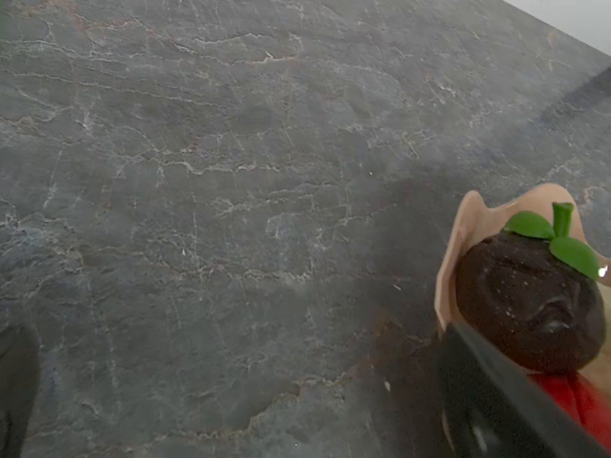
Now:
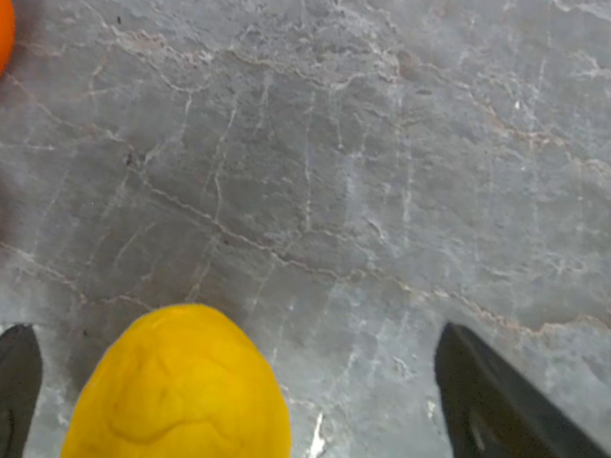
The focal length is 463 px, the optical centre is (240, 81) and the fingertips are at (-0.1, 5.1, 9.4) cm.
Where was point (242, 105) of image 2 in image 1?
out of view
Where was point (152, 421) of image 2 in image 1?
out of view
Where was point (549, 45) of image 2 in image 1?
[195, 201]
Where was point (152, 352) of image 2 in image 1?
out of view
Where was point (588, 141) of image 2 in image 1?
[241, 258]
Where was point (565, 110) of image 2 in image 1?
[218, 243]
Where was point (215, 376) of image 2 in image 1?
out of view
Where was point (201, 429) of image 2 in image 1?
out of view
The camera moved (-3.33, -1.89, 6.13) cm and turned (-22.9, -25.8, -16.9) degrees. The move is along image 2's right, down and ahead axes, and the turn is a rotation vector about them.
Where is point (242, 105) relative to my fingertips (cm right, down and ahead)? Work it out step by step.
Match in image 1: out of view, so can't triangulate
Depth ≈ 15.3 cm
Right of the camera = (x − centre x) × depth ÷ focal length = (242 − 240) × 15.3 ÷ 463 = 0.1 cm
Down from the camera = (y − centre y) × depth ÷ focal length = (105 − 81) × 15.3 ÷ 463 = 0.8 cm
From the fingertips = (right, down, depth) − fingertips = (0.1, 0.8, 15.3) − (-0.1, 5.1, 9.4) = (0.2, -4.3, 5.9) cm
Between the fingers? no
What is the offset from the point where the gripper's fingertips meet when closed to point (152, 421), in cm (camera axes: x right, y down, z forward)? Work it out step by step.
Match in image 1: out of view, so can't triangulate
Depth ≈ 9.8 cm
Right of the camera ≈ -1.8 cm
Down from the camera ≈ 6.7 cm
From the fingertips = (right, down, depth) − fingertips = (-1.8, 6.7, 9.8) − (-0.1, 5.1, 9.4) = (-1.7, 1.6, 0.4) cm
Between the fingers? maybe
